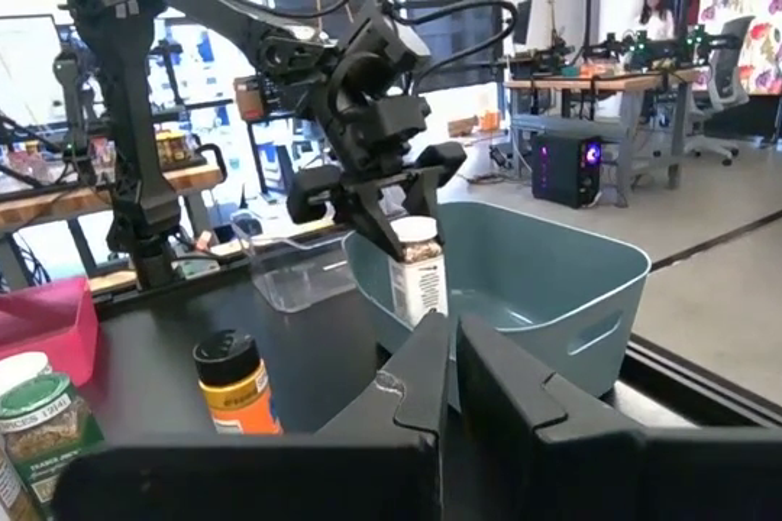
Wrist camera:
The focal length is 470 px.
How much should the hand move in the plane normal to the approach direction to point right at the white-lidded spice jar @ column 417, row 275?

left by 0.8 cm; down by 11.5 cm

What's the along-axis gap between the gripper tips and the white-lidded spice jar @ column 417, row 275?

31.0 cm

